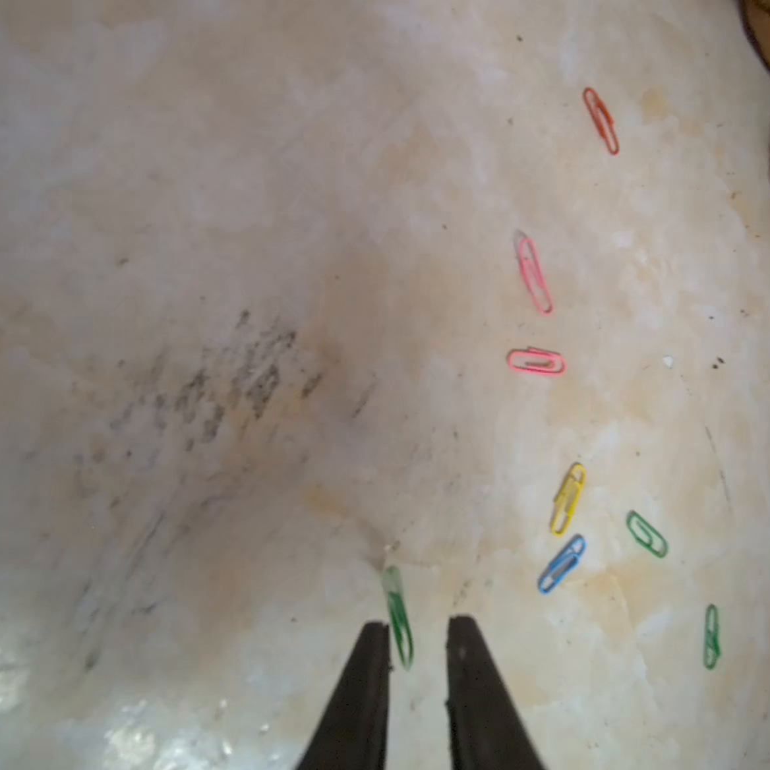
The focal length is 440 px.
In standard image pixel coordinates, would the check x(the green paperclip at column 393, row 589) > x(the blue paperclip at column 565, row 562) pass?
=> no
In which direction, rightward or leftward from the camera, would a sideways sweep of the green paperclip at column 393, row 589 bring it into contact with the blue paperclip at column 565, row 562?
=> rightward
